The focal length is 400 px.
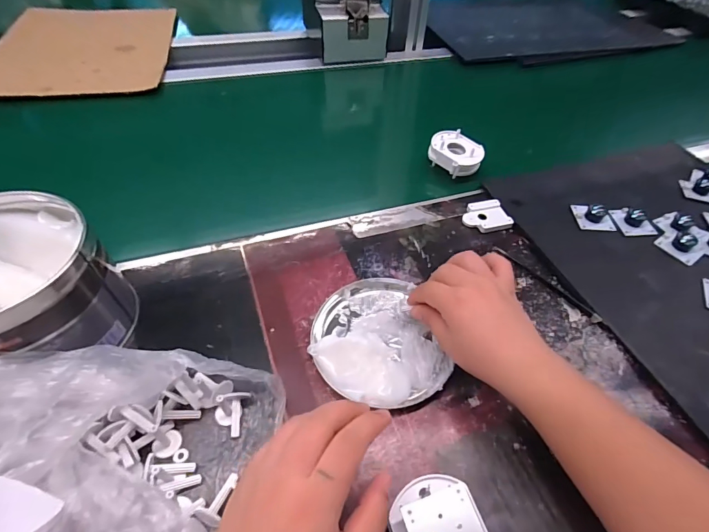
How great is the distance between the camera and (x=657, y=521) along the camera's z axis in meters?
0.242

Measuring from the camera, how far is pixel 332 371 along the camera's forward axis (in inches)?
13.12

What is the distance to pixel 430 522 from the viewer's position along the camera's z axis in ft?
0.797

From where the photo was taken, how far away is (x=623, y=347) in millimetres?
365

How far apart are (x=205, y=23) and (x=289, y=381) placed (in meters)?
1.632

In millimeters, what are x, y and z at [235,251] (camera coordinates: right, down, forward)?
(-126, -16, 438)

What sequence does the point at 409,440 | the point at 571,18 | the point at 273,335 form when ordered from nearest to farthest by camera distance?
the point at 409,440
the point at 273,335
the point at 571,18

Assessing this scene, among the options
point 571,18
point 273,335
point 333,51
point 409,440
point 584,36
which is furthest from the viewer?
point 571,18

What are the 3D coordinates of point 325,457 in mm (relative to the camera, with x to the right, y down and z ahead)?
(-15, 100, 211)

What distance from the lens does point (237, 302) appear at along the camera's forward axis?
40.1 centimetres

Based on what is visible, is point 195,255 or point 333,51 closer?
point 195,255

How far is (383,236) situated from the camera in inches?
18.05

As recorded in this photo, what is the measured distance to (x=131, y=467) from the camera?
294 mm

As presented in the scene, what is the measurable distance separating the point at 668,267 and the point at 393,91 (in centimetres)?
66.5

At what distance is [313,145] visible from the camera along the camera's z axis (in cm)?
86.7

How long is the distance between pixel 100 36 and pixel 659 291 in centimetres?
98.3

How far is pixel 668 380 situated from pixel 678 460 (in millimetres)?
120

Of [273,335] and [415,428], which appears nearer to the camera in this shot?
[415,428]

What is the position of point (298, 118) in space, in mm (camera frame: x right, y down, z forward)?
(-110, -292, 804)

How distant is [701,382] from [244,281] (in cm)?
43.7

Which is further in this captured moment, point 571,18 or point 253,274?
point 571,18

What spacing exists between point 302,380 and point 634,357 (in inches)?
11.95

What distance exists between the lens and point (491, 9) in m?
0.991
